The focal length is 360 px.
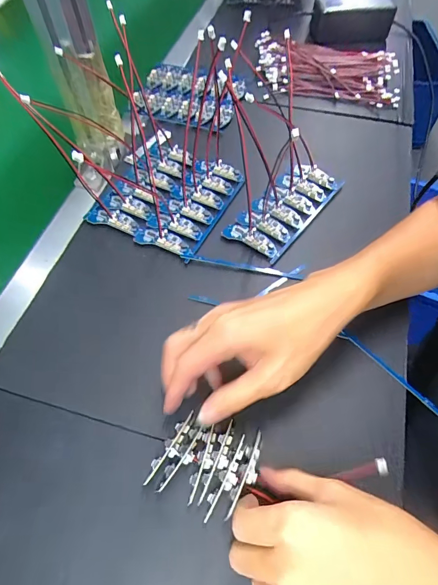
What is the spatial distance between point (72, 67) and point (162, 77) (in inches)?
9.24

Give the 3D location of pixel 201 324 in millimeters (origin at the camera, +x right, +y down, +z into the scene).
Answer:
(-13, 24, 266)

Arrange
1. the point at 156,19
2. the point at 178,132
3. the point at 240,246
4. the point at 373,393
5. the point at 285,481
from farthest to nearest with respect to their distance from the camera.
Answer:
the point at 156,19
the point at 178,132
the point at 240,246
the point at 373,393
the point at 285,481

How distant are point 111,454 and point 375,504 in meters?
0.20

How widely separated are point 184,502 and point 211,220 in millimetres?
282

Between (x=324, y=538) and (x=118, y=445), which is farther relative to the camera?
(x=118, y=445)

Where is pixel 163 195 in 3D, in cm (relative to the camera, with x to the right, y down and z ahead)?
(-6.6, -11.7, 43.5)

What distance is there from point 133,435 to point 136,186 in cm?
28.0

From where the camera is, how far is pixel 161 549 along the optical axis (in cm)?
26.0

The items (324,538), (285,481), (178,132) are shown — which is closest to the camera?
(324,538)

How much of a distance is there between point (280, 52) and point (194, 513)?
631 millimetres

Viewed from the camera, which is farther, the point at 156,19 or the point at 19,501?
the point at 156,19

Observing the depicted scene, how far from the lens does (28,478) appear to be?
28.6cm

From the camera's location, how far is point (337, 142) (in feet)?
1.69

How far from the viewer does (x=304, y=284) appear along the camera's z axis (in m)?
0.27

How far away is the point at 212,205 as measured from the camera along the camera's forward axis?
0.43m

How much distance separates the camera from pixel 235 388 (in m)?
0.25

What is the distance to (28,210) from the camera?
0.86 meters

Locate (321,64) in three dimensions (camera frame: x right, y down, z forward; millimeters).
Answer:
(158, -351, 564)

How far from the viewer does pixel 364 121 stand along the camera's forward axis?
1.707ft

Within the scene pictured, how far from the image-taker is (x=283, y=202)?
425 millimetres

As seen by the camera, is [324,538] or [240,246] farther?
[240,246]

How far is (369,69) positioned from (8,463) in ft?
2.18
